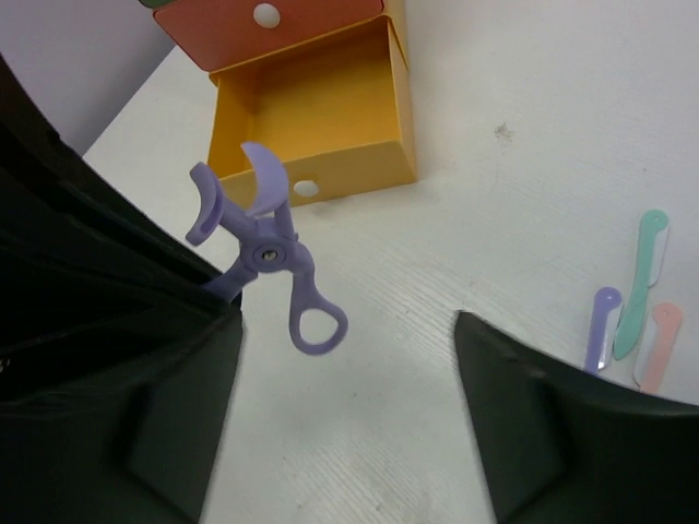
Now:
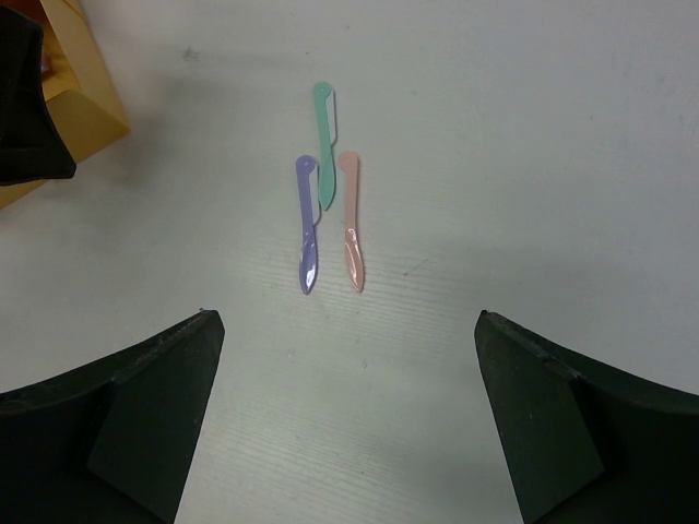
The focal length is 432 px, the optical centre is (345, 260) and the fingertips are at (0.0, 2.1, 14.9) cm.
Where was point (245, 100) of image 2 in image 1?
[552, 199]
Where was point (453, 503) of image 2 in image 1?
out of view
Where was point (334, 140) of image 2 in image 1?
[654, 282]
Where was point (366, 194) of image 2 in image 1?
[679, 363]
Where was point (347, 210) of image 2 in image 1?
[648, 372]
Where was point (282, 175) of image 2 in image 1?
[573, 299]
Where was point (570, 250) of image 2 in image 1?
out of view
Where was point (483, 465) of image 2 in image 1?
out of view
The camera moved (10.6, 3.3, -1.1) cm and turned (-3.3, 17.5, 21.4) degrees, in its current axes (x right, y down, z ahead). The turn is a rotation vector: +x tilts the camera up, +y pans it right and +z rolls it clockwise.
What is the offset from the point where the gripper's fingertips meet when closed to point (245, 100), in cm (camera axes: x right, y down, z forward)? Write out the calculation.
Same point in image 1: (552, 199)
Lens distortion: small
Corrected for the turn = (552, 199) rotated by (3.3, -17.5, -21.4) degrees = (374, 136)
Shift in x = 374 - 245 = 129 px
Pixels from centre = 374 - 345 = 29 px
Depth = (focal length * move right - pixels from centre * move ahead) / shift = (432 * 10.6 - 29 * (-1.1)) / 129 = (4579.2 - (-31.9)) / 129 = 4611.1 / 129 = 35.7 cm
Right of the camera ≈ -8.4 cm
Down from the camera ≈ -13.3 cm
From the fingertips = (right, down, depth) - fingertips = (-8.4, -13.3, 35.7) - (0.0, 2.1, 14.9) = (-8.4, -15.4, 20.8) cm
Between the fingers? no
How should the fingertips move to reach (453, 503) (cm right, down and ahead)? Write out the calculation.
Same point in image 1: out of view, so can't triangulate
Depth by eye ≈ 26.3 cm
Right of the camera ≈ 6.7 cm
Down from the camera ≈ 15.0 cm
From the fingertips = (right, down, depth) - fingertips = (6.7, 15.0, 26.3) - (0.0, 2.1, 14.9) = (6.7, 12.9, 11.4) cm
Between the fingers? no
